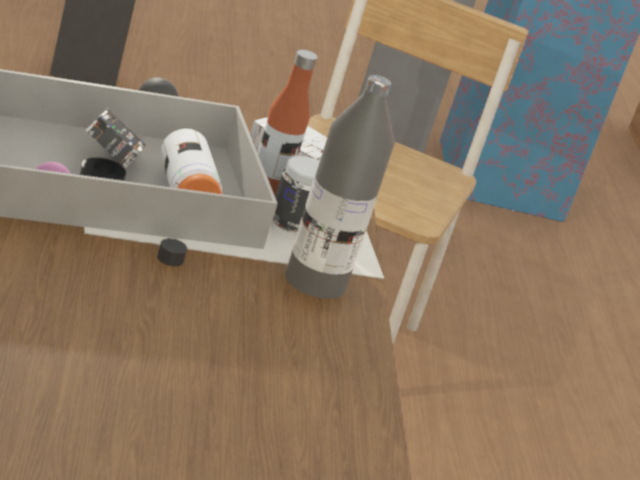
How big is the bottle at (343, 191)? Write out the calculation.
Physical span ~ 31.6 cm
Opposite edges: (309, 294), (381, 77)
Span in the image = sqrt((381 - 309)**2 + (294 - 77)**2) = 229 px
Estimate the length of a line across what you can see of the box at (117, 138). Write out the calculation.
Physical span ~ 7.8 cm
Opposite edges: (96, 119), (136, 156)
Span in the image = sqrt((136 - 96)**2 + (156 - 119)**2) = 54 px
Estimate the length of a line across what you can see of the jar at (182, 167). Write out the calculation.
Physical span ~ 6.7 cm
Opposite edges: (166, 173), (211, 158)
Span in the image = sqrt((211 - 166)**2 + (173 - 158)**2) = 47 px
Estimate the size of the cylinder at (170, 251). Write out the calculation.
Physical span ~ 3.5 cm
Opposite edges: (159, 249), (185, 255)
Span in the image = sqrt((185 - 159)**2 + (255 - 249)**2) = 27 px
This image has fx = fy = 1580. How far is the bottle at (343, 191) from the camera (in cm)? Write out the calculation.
Depth = focal length * physical span / span in the image = 1580 * 31.6 / 229 = 218.0 cm
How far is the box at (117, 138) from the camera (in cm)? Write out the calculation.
Depth = focal length * physical span / span in the image = 1580 * 7.8 / 54 = 228.2 cm
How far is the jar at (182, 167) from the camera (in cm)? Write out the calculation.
Depth = focal length * physical span / span in the image = 1580 * 6.7 / 47 = 225.2 cm
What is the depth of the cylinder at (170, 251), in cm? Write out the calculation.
Depth = focal length * physical span / span in the image = 1580 * 3.5 / 27 = 204.8 cm
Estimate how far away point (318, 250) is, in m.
2.114
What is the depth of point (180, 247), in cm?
211.9
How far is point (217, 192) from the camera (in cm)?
221.9
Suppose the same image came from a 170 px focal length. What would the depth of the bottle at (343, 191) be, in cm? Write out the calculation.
Depth = focal length * physical span / span in the image = 170 * 31.6 / 229 = 23.5 cm
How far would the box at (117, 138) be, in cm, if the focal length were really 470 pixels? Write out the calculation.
Depth = focal length * physical span / span in the image = 470 * 7.8 / 54 = 67.9 cm
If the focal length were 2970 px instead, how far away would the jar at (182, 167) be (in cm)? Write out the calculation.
Depth = focal length * physical span / span in the image = 2970 * 6.7 / 47 = 423.4 cm
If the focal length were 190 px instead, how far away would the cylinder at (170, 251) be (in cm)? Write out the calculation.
Depth = focal length * physical span / span in the image = 190 * 3.5 / 27 = 24.6 cm
